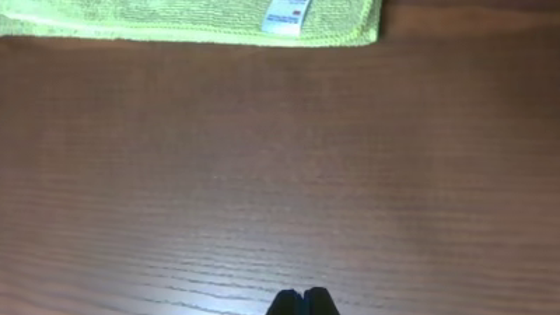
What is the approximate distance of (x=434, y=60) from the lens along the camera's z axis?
0.754 feet

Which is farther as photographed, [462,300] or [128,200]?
[128,200]

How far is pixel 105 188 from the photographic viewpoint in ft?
0.89

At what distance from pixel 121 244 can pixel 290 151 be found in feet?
0.37

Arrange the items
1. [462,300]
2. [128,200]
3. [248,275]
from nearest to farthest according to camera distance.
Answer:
[462,300] → [248,275] → [128,200]

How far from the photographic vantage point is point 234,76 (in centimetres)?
25.7

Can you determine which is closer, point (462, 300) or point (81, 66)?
point (462, 300)

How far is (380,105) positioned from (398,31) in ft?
0.13

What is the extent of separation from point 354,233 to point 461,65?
0.10 metres

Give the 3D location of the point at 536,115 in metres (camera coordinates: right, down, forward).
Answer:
(0.126, -0.021, 0.216)

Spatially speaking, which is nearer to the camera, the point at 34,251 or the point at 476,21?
the point at 476,21

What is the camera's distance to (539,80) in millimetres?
217

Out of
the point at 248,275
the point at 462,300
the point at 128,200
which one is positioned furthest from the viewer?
the point at 128,200

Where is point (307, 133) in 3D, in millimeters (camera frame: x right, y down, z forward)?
(15, -13, 244)

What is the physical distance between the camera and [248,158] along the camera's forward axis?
24.9 centimetres

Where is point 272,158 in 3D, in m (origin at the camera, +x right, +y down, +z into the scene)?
(-0.004, 0.001, 0.246)

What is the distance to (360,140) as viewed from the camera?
0.24 metres

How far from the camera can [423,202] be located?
0.23 m

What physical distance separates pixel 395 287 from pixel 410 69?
11.3cm

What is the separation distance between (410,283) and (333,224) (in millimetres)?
49

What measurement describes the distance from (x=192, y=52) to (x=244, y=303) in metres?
0.14

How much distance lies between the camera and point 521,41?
0.22 metres

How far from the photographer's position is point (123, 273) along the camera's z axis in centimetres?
26.5
